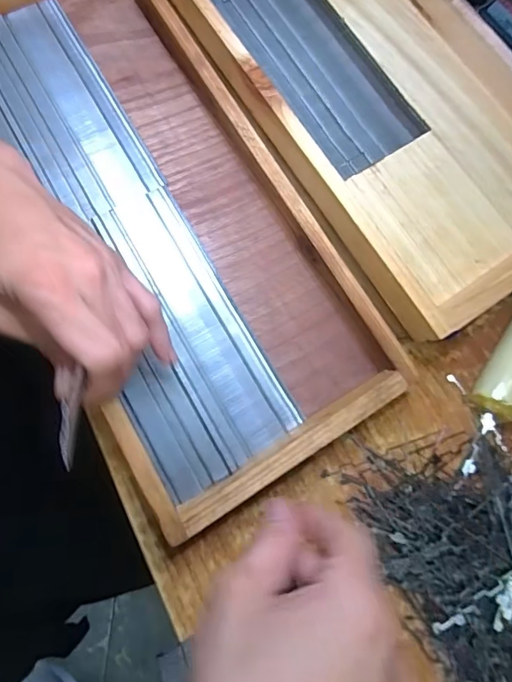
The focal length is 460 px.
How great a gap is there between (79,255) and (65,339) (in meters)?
0.045

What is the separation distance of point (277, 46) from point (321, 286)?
0.659 ft

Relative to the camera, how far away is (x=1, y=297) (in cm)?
22.3

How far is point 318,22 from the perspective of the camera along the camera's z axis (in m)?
0.362

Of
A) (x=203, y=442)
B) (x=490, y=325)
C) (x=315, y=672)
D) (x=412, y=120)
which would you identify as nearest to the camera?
(x=315, y=672)

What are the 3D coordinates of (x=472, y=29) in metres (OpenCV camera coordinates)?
(0.174, -0.258, 0.369)

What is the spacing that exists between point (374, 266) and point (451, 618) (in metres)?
0.228

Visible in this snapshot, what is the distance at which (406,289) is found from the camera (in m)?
0.330

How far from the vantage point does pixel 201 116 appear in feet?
1.186

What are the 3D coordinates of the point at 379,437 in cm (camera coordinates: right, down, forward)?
(8.2, 6.0, 38.4)

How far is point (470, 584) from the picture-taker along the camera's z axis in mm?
378

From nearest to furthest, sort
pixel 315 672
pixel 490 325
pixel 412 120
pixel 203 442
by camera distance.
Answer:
1. pixel 315 672
2. pixel 203 442
3. pixel 412 120
4. pixel 490 325

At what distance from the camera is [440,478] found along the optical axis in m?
0.387

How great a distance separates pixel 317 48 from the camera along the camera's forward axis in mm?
356

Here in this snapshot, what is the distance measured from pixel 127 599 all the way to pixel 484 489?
0.866 meters

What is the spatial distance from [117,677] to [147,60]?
1081 millimetres

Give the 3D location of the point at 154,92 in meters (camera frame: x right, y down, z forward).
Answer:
(-0.086, -0.216, 0.353)

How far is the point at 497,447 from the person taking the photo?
404 millimetres

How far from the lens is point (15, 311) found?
0.229m

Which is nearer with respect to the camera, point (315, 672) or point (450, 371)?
point (315, 672)

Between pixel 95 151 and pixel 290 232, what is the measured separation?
17.0 cm

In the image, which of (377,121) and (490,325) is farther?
(490,325)

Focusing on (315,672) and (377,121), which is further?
(377,121)
